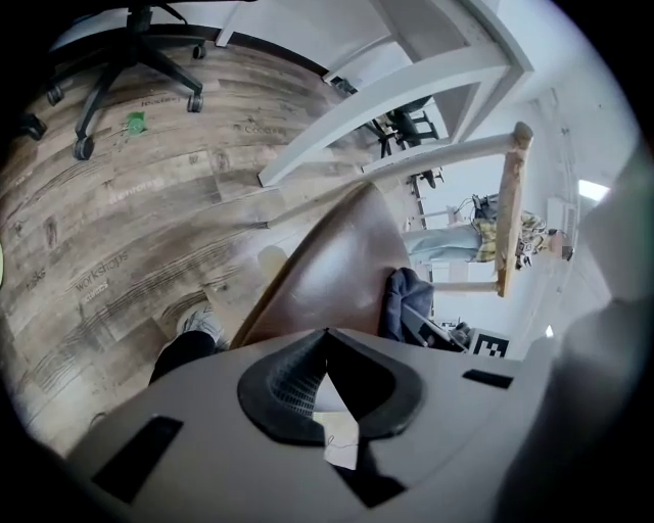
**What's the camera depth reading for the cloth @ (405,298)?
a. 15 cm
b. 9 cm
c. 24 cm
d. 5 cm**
c

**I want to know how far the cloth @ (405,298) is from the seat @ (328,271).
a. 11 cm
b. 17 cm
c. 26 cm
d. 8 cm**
b

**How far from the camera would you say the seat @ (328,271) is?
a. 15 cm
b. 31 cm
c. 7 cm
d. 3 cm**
a

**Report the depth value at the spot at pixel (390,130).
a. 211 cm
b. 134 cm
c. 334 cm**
b

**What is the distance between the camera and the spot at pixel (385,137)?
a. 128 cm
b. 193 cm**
a

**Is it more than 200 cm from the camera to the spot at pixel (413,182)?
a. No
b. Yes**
b

